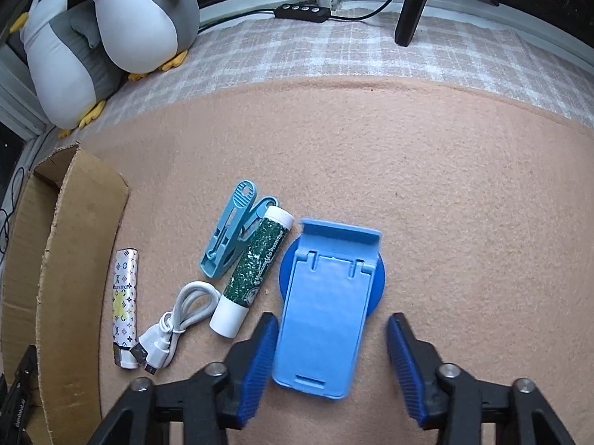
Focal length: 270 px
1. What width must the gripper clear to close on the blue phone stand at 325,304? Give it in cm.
About 3.7 centimetres, judging by the image.
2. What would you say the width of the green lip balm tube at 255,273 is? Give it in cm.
About 1.5 centimetres across.
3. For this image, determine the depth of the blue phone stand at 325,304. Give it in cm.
Its depth is about 11.3 centimetres.
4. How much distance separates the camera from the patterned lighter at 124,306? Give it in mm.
The depth is 134 millimetres.
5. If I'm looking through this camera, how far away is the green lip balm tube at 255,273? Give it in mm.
Roughly 126 millimetres from the viewpoint.
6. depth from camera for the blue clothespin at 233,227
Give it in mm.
125 millimetres or so.
